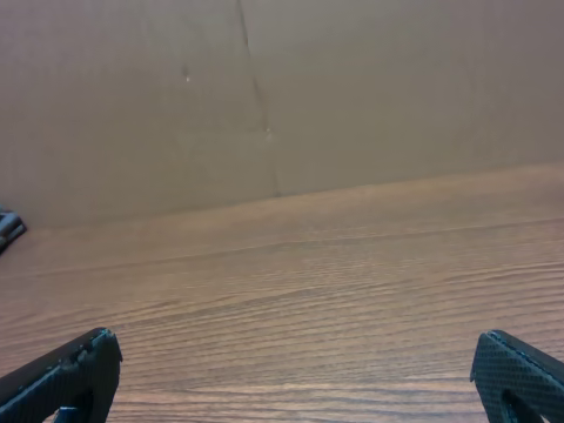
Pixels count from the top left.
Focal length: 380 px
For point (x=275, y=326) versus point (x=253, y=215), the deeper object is point (x=253, y=215).
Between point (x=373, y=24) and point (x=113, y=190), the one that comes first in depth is point (x=373, y=24).
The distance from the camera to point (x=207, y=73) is 0.566m.
